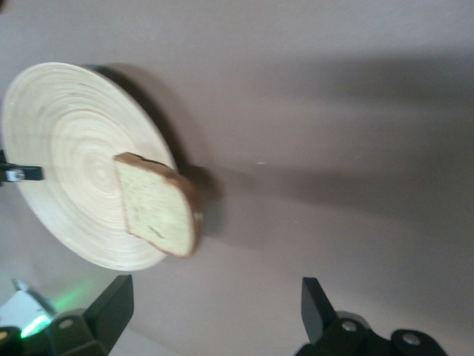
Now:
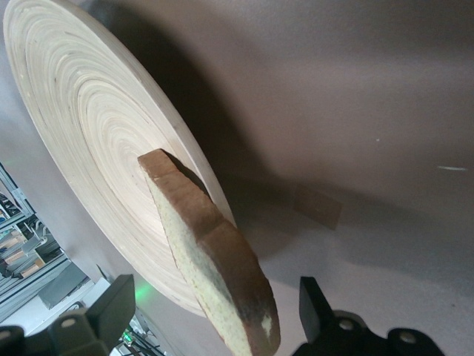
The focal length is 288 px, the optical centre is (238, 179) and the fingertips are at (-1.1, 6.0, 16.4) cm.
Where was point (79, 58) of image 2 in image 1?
[78, 97]
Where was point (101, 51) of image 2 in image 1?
[102, 93]
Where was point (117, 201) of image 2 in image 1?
[69, 201]
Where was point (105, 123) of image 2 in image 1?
[78, 139]
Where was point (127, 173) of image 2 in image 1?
[86, 176]
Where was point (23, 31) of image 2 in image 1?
[36, 77]
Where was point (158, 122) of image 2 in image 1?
[133, 133]
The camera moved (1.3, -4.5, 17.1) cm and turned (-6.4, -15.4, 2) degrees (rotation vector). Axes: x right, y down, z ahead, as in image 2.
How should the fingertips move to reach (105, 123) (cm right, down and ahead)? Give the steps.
Same point in image 1: (78, 139)
Lens distortion: small
Without the rotation = (78, 139) rotated by (6.4, 15.4, -2) degrees = (164, 115)
Disparity in x = 164 − 105 = 59 px
Pixels from centre = 164 − 238 = -74 px
Depth = (focal length × move right − pixels from centre × move ahead) / disparity = (288 × 1.3 − (-74) × 17.1) / 59 = (374.4 − (-1265.4)) / 59 = 1639.8 / 59 = 27.8 cm
Right of the camera ≈ -13.0 cm
Down from the camera ≈ -5.4 cm
From the fingertips = (right, down, depth) − fingertips = (-13.0, -5.4, 27.8) − (-1.1, 6.0, 16.4) = (-11.9, -11.4, 11.4) cm
Between the fingers? no
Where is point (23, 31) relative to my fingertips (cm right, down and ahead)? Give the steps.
Same point in image 1: (36, 77)
Lens distortion: small
Without the rotation = (36, 77) rotated by (6.4, 15.4, -2) degrees = (126, 61)
Disparity in x = 126 − 23 = 103 px
Pixels from centre = 126 − 238 = -112 px
Depth = (focal length × move right − pixels from centre × move ahead) / disparity = (288 × 1.3 − (-112) × 17.1) / 103 = (374.4 − (-1915.2)) / 103 = 2289.6 / 103 = 22.2 cm
Right of the camera ≈ -16.8 cm
Down from the camera ≈ -11.5 cm
From the fingertips = (right, down, depth) − fingertips = (-16.8, -11.5, 22.2) − (-1.1, 6.0, 16.4) = (-15.7, -17.5, 5.8) cm
Between the fingers? no
